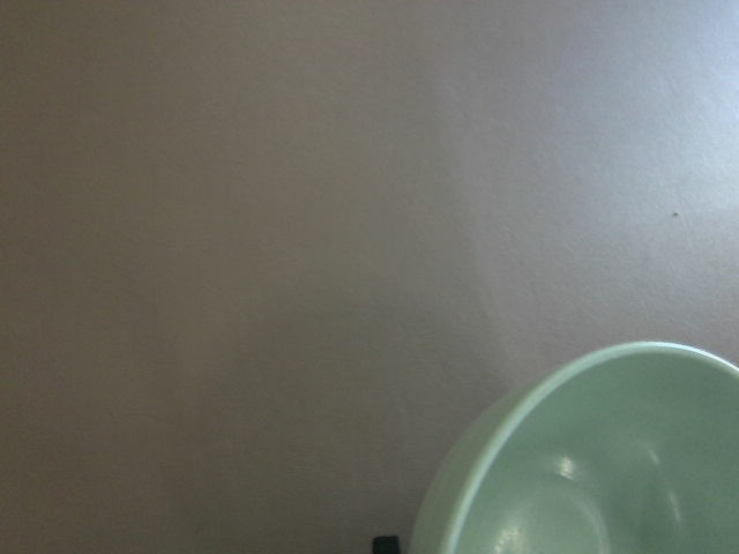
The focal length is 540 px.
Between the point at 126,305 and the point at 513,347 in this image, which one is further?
the point at 513,347

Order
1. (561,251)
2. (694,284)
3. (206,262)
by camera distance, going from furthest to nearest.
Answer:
(694,284) → (561,251) → (206,262)

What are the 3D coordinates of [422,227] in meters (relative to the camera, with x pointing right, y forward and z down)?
(0.021, 0.219, -0.021)

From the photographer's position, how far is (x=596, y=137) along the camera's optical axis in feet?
0.868

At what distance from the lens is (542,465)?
187 millimetres

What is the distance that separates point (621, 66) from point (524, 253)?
0.130 metres

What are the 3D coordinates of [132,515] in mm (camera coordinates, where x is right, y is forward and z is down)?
(-73, 164, 72)

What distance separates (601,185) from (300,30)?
15.5 centimetres

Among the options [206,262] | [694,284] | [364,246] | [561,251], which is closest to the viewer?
[206,262]

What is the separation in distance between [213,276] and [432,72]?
0.437 feet

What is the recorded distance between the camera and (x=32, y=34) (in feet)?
0.603

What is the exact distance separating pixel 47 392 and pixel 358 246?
11.4 cm

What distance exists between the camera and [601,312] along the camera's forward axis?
9.53 inches

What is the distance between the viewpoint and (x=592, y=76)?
0.273 metres

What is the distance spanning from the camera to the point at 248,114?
20.4 centimetres

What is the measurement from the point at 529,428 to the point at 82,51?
0.666 ft

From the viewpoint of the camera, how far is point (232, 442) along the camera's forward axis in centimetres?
17.8

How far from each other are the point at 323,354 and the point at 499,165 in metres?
0.117

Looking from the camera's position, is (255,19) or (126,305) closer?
(126,305)

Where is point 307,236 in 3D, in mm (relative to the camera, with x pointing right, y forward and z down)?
(-23, 201, -17)

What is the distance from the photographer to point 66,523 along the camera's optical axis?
0.519 ft

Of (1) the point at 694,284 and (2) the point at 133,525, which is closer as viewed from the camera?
(2) the point at 133,525

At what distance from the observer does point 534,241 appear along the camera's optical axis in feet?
0.777
